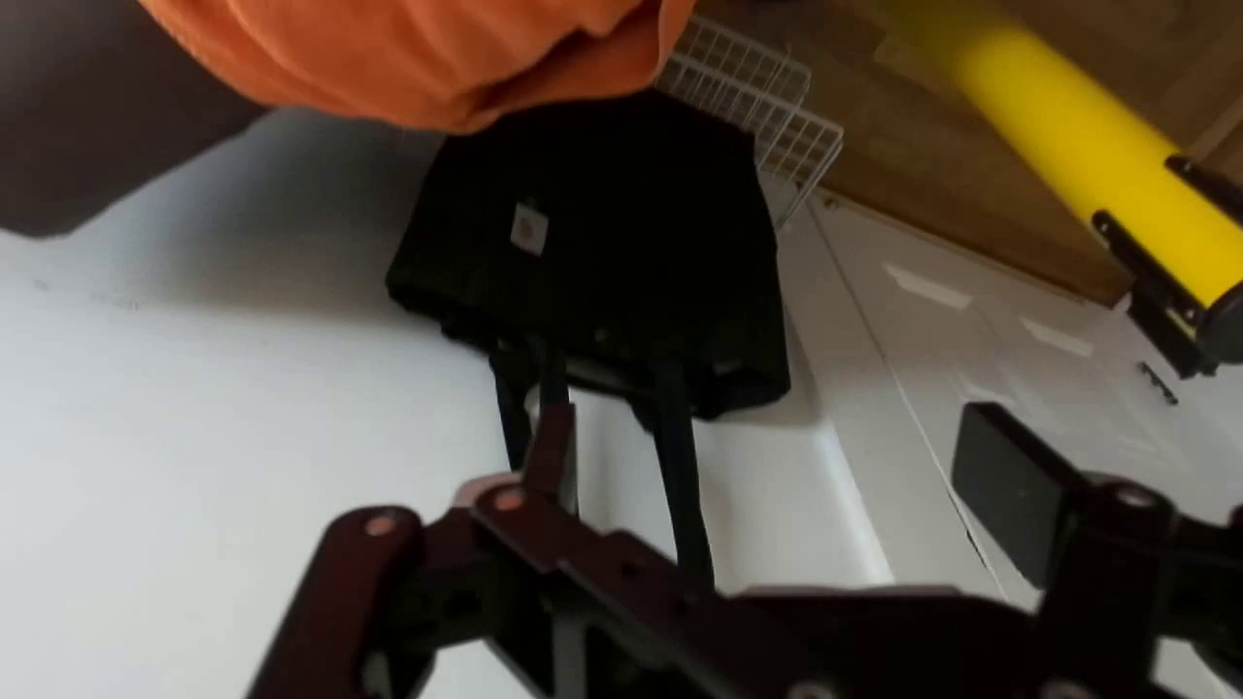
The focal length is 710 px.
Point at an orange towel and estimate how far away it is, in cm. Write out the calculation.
Position in the image: (420, 64)
Opposite edges: (205, 66), (661, 66)
Apparent span = 661 - 205 = 456 px
Actual span ≈ 25.8 cm
Distance from the camera = focal length × actual span / apparent span = 710 × 25.8 / 456 = 40.2 cm
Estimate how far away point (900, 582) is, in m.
0.70
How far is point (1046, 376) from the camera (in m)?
1.22
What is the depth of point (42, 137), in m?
0.44
